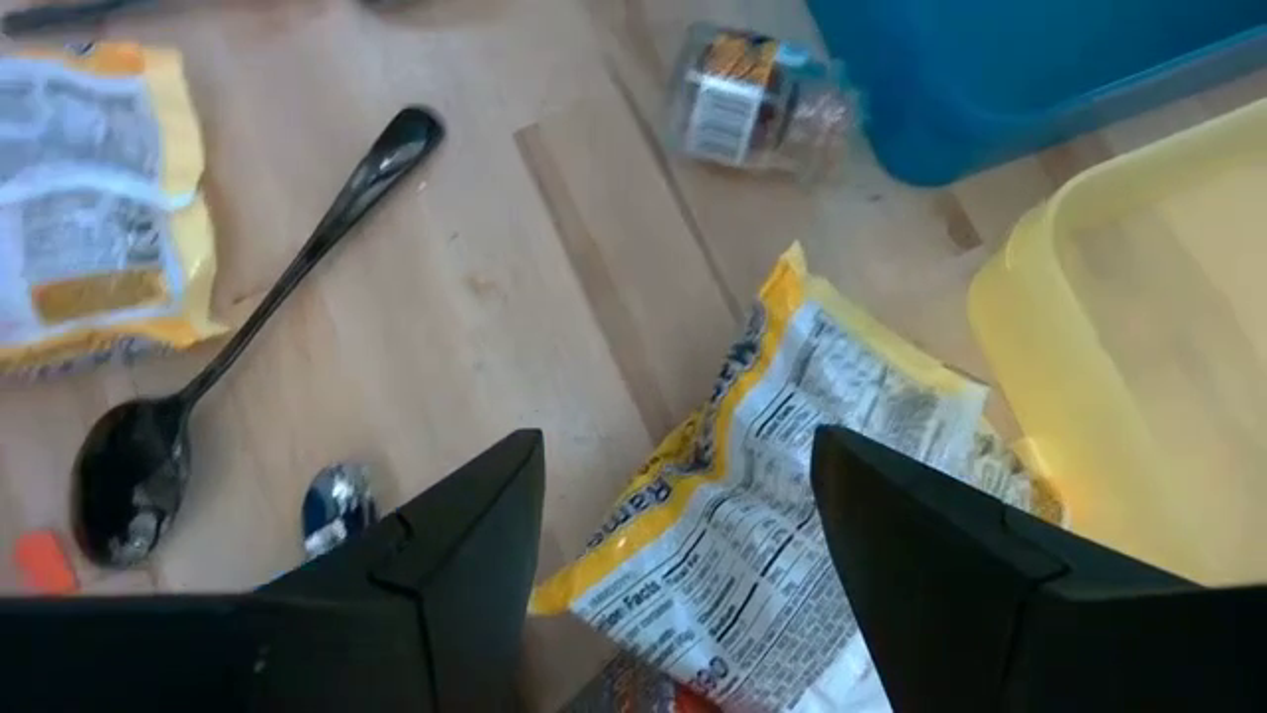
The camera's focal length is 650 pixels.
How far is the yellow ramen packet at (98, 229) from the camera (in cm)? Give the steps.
Physical size ≈ 10.8 cm
Edge pixels: (80, 52), (112, 357)
Size in pixels = √((112 - 80)² + (357 - 52)²) = 307 px
Depth = focal length · physical size / size in pixels = 650 · 10.8 / 307 = 22.9 cm
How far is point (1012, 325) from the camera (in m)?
0.185
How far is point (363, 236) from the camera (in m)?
0.238
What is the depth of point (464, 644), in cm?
6.8
